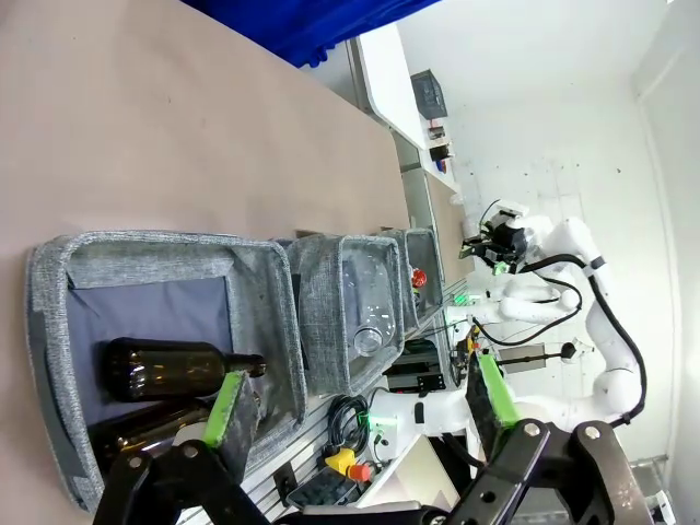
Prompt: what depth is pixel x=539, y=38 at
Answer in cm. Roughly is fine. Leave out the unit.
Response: 216

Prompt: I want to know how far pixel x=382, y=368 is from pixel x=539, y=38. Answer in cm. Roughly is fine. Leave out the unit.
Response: 262

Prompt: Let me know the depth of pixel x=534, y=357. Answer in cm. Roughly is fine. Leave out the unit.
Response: 223

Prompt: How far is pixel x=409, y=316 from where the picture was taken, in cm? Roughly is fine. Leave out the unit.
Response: 83

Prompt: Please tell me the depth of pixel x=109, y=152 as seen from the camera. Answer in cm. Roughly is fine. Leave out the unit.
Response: 33

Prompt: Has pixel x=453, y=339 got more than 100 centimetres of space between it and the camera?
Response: yes

